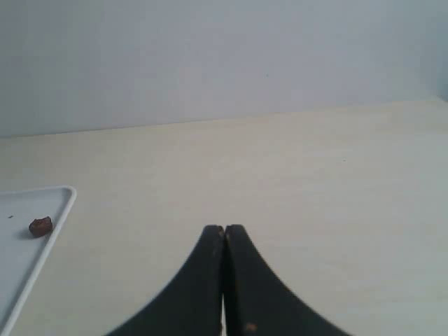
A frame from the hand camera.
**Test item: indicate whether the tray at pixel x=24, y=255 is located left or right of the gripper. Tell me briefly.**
Left.

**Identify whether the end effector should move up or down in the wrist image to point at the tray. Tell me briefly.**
Head down to aim at the tray.

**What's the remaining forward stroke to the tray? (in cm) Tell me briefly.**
The tray is 23.7 cm ahead.

